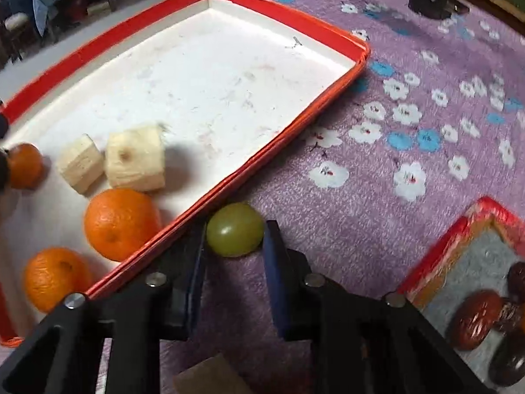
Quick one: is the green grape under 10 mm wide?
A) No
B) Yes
A
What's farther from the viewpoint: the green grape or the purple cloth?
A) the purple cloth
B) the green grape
A
